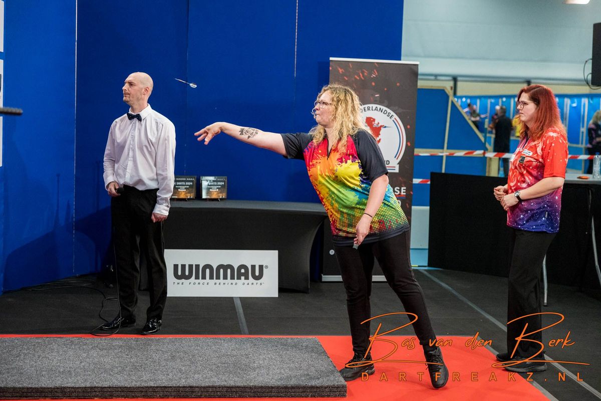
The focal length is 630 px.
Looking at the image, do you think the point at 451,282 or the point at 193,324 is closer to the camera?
the point at 193,324

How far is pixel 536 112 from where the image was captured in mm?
3344

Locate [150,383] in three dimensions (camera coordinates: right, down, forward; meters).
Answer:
(-0.67, 0.81, 2.81)

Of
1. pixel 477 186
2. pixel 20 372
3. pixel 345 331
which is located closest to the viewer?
pixel 20 372

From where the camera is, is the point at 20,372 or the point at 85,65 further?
the point at 85,65

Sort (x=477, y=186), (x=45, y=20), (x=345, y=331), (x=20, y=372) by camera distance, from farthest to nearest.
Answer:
(x=477, y=186), (x=45, y=20), (x=345, y=331), (x=20, y=372)

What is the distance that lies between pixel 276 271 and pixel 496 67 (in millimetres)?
9652

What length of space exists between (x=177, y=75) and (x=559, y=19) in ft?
32.8

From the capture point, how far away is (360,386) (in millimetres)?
3043

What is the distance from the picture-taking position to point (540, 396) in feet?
9.82

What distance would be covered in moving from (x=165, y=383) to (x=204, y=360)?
1.19ft

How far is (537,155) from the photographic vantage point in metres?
3.30

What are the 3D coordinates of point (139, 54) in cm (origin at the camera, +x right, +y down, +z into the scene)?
(-140, -127, 553)

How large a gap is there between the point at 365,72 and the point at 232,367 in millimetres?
3259

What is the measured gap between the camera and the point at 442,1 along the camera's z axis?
12.3 metres

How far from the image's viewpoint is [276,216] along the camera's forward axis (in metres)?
5.09

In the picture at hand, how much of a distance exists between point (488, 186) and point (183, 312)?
316 centimetres

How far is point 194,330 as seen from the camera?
13.3 ft

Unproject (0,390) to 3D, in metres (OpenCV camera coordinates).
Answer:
(-1.28, 0.81, 2.71)

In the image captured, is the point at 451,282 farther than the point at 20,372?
Yes

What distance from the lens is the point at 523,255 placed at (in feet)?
11.0

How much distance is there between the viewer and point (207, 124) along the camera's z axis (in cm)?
569

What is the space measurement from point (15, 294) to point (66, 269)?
707 millimetres
